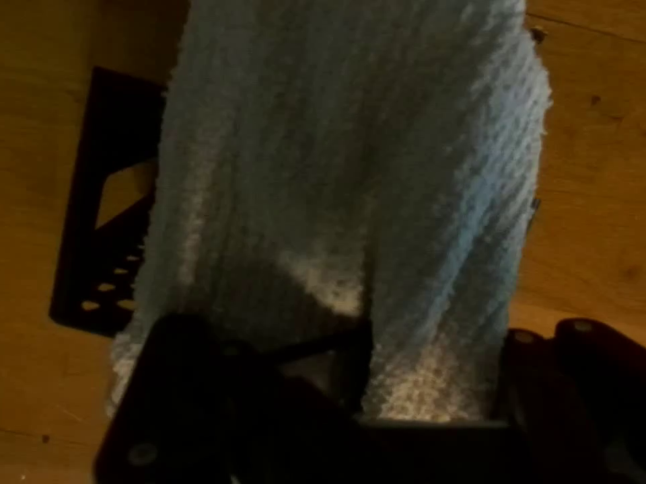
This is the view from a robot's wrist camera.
Quick one: point (330, 271) or point (641, 288), which is farther out from the camera?
Answer: Point (641, 288) is further.
Of the two, point (92, 351) and point (318, 329), which one is farther back?
Answer: My answer is point (92, 351).
What depth does the camera see point (547, 229) at?
Answer: About 293 millimeters.
How far from the camera would you say point (105, 362) is?
Answer: About 295 millimeters.
